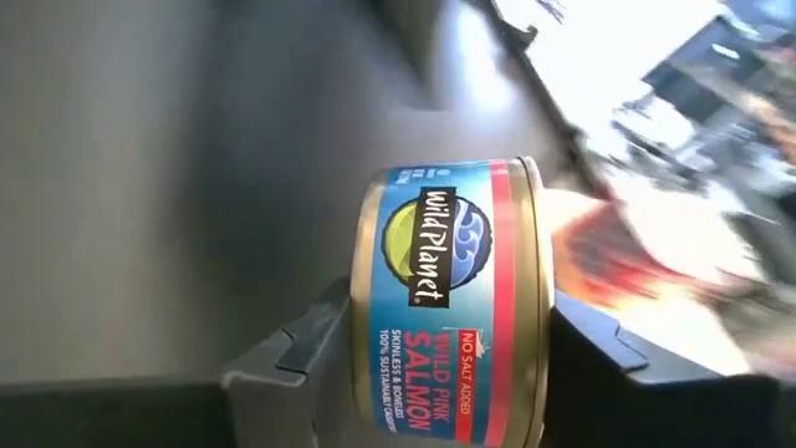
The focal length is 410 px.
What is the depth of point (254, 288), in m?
0.216
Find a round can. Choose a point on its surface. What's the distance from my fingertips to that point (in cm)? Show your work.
Where the fingertips would meet: at (445, 294), depth ~ 10.9 cm
Round can: at (452, 275), depth ~ 8.4 cm
Forward = object depth - fingertip depth = 8.4 - 10.9 = -2.5 cm
Right of the fingertips ~ -0.1 cm
Down from the fingertips ~ -0.8 cm
Distance = sqrt(forward**2 + right**2 + down**2) = sqrt((-2.5)**2 + (-0.1)**2 + (-0.8)**2) = 2.6 cm
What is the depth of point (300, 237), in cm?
24.8
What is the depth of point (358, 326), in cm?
8.9
